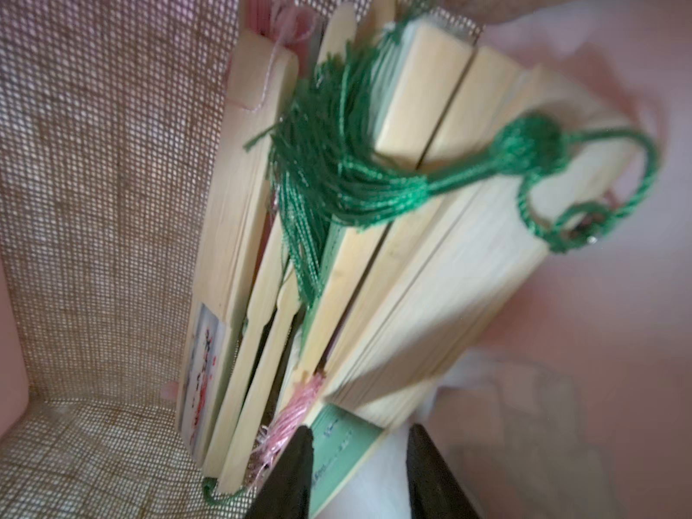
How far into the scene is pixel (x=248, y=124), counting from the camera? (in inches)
4.5 in.

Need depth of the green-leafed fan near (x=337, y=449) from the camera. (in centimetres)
10.6 cm.

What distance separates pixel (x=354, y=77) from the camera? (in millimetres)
76 mm.

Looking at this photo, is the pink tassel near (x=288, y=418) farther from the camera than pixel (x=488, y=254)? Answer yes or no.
Yes.

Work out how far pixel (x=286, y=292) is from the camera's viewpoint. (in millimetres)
117 mm.

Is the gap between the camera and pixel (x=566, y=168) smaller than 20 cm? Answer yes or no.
Yes.

